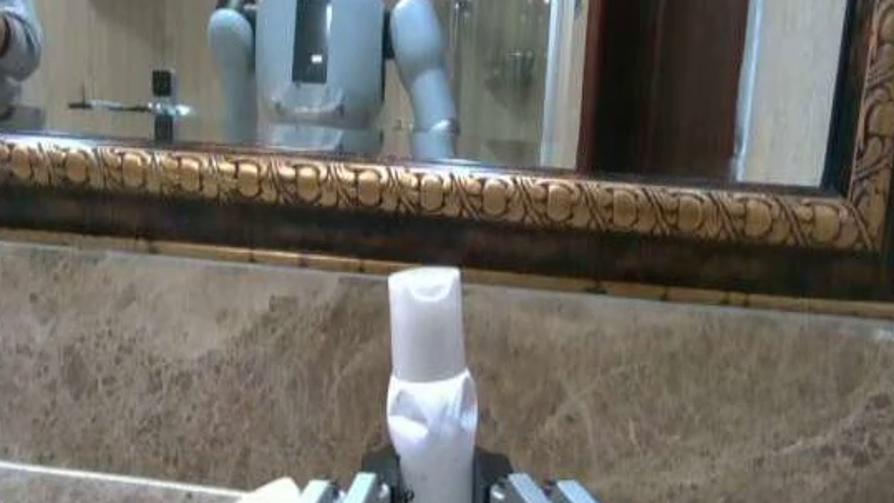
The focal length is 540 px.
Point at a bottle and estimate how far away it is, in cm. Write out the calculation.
Location: (432, 405)
Edge pixels: (387, 399), (476, 399)
Size in pixels = 476 - 387 = 89 px
Real size ≈ 3.5 cm
Distance from the camera = focal length × real size / size in pixels = 540 × 3.5 / 89 = 21.2 cm
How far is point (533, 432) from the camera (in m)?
0.35
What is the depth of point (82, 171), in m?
0.35
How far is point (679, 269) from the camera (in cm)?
33.7
